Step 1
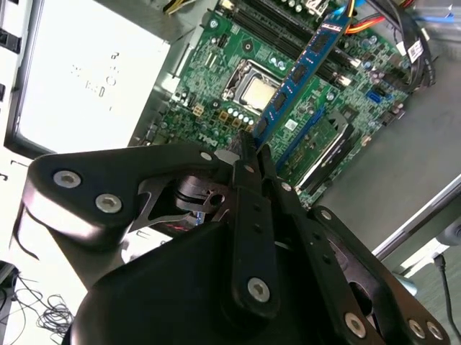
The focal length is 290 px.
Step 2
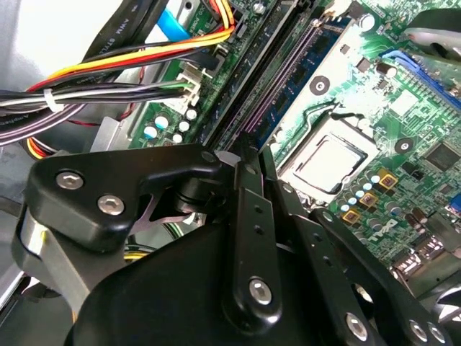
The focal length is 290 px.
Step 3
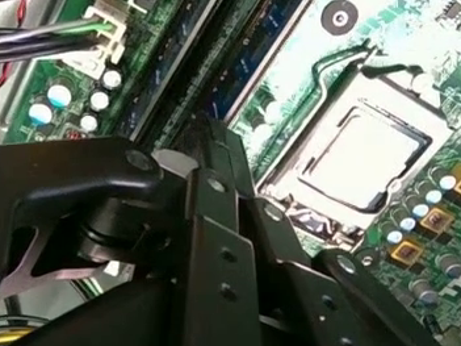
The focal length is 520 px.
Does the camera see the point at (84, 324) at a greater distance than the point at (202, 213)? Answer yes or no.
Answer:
no
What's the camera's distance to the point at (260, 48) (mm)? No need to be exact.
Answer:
170
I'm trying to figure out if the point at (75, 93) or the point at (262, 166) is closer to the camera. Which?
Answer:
point at (75, 93)
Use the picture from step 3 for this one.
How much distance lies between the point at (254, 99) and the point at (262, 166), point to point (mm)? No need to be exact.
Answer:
27
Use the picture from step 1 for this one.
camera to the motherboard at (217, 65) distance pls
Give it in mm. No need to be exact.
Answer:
321
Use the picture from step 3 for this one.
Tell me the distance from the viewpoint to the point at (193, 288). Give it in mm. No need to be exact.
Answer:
80
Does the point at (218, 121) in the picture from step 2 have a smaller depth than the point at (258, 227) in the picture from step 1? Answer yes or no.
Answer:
no
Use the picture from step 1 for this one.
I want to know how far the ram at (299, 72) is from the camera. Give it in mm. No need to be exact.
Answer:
156
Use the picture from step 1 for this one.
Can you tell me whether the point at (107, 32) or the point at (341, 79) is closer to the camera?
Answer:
point at (107, 32)
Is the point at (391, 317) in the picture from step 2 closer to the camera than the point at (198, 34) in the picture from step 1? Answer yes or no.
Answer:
yes
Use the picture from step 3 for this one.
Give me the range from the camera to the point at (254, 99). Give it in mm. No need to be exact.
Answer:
184
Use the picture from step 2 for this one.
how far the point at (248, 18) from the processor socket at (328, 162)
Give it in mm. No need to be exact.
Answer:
101
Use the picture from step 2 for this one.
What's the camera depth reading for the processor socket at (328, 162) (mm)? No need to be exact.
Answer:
188
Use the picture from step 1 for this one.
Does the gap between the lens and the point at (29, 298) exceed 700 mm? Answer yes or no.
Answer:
yes
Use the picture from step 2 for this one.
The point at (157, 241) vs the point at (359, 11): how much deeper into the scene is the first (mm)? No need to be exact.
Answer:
102
